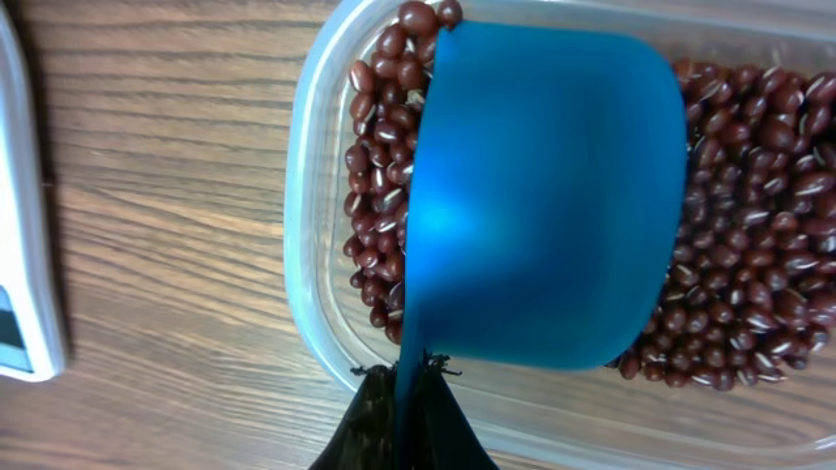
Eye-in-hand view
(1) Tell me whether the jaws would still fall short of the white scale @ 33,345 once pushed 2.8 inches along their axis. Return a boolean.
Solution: true
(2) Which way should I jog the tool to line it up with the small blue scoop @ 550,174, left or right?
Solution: right
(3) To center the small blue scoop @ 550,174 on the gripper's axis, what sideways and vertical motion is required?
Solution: right by 0.032 metres, then up by 0.042 metres
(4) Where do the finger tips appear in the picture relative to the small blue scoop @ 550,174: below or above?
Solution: below
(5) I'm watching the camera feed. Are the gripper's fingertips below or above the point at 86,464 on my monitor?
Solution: above
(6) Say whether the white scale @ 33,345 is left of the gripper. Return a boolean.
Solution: true
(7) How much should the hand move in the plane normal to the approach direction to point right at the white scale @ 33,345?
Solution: left by 0.186 metres, then down by 0.064 metres
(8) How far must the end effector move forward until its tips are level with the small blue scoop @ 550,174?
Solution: approximately 0.024 metres
